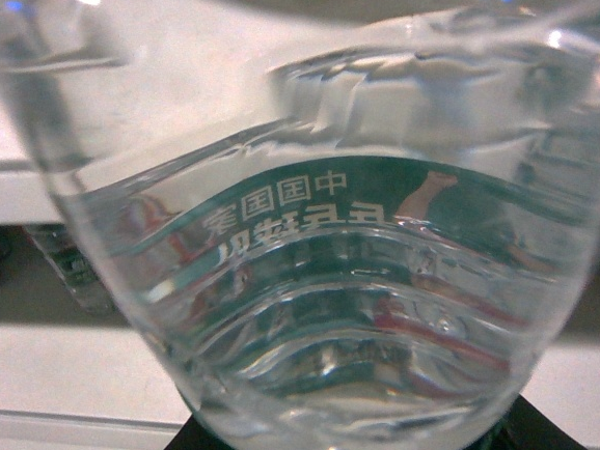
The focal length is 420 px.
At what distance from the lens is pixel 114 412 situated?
405 mm

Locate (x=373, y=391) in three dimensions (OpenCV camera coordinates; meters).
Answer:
(0.015, 0.035, 0.086)

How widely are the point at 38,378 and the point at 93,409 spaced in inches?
3.48

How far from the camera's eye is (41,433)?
0.41 metres

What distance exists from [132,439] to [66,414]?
0.254ft

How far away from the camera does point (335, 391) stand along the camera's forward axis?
0.09 metres

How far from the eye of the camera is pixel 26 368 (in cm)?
46.1

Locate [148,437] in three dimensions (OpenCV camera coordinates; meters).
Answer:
(-0.143, 0.202, 0.386)

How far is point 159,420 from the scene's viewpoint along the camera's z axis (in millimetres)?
392

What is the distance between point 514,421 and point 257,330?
121mm

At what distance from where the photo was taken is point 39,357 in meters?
0.47

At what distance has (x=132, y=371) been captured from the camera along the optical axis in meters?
0.44

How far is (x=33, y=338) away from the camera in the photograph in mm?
493

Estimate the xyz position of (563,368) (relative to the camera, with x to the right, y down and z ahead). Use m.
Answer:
(0.243, 0.133, 0.375)

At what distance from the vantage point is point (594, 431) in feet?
1.08
